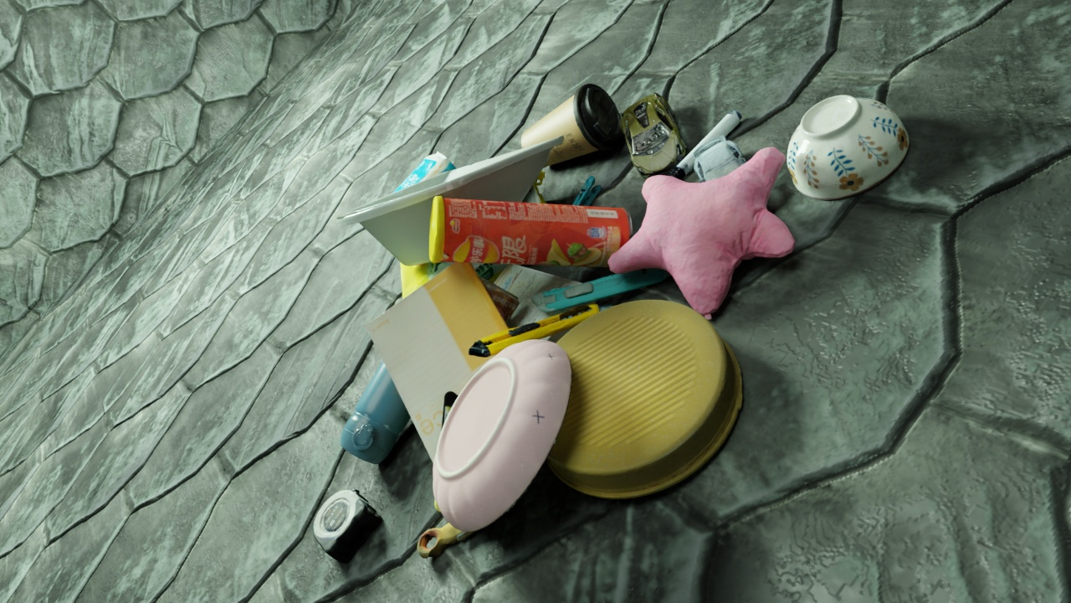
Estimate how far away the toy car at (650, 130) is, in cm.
98.0
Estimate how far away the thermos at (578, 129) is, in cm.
106.5
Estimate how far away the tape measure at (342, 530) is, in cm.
83.7
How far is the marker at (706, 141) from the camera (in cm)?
91.4
